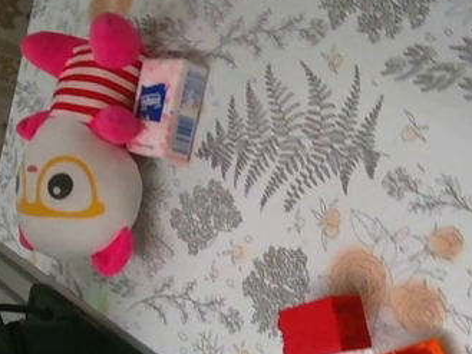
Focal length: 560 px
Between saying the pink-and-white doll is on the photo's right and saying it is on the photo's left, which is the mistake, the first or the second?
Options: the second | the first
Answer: the first
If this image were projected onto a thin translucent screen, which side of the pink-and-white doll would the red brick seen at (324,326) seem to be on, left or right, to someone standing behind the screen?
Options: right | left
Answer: left
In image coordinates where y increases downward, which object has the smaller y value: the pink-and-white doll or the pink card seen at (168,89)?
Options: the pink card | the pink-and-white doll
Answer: the pink card
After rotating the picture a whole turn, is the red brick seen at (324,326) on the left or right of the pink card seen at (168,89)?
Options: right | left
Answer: right
